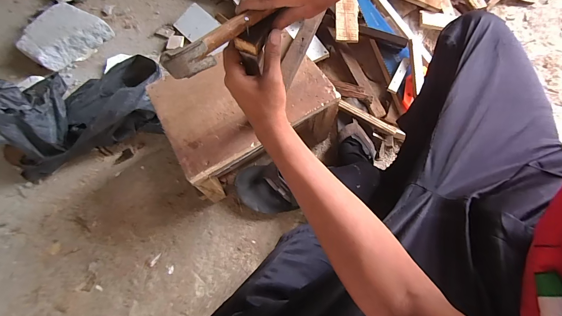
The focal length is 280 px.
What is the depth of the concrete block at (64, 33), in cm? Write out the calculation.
Edge pixels: (33, 62), (90, 14)
Real size ≈ 22.7 cm
Size in pixels = √((90 − 33)² + (62 − 14)²) = 75 px
Depth = focal length × real size / size in pixels = 280 × 22.7 / 75 = 84.7 cm
